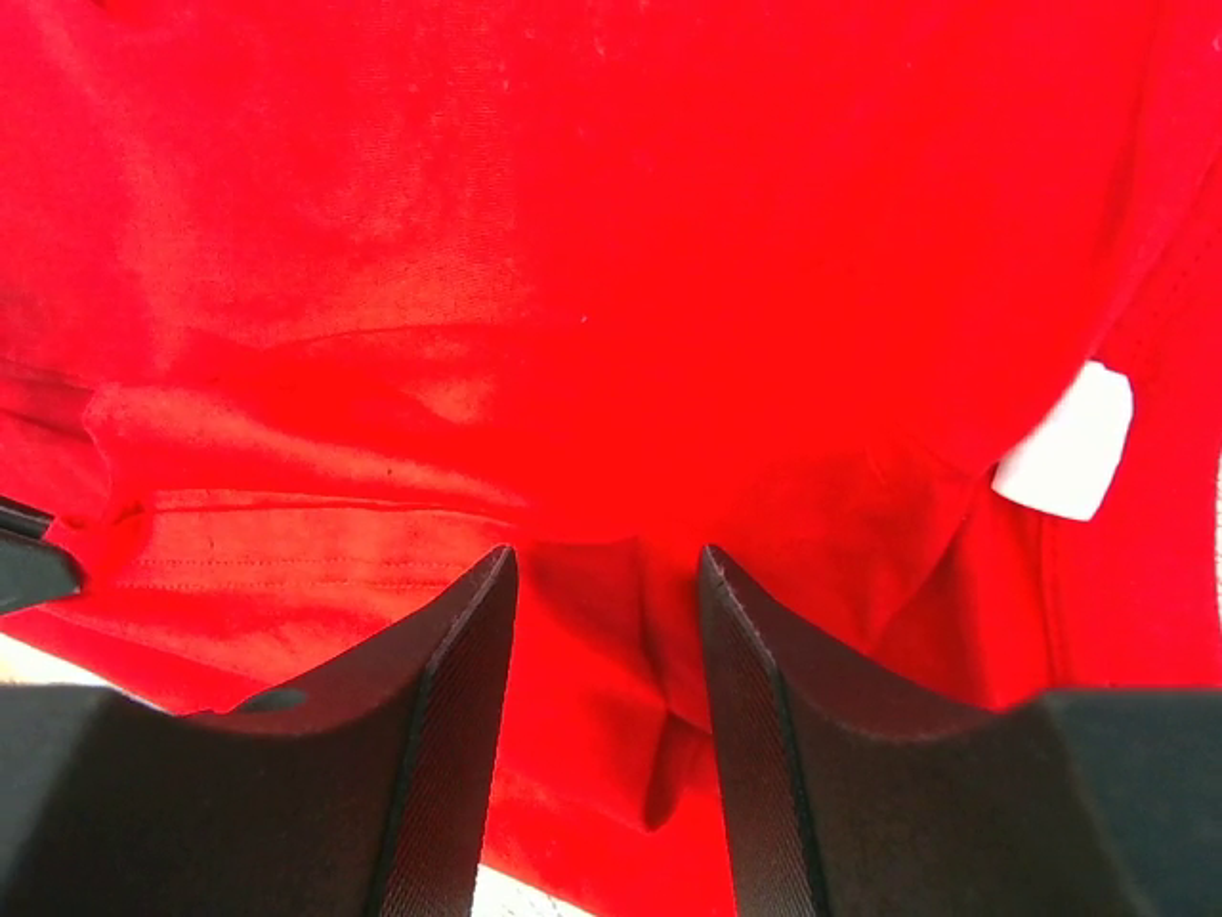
**Question:** Which one is closer to the lens, the small white label at (1058,472) or the red cloth at (384,291), in this image?
**Answer:** the small white label

**Question:** 1 inch: is the small white label at (1058,472) wider than that?
**Answer:** no

**Question:** The small white label at (1058,472), length end to end in inches? A rough figure will do.
**Answer:** 1 inch

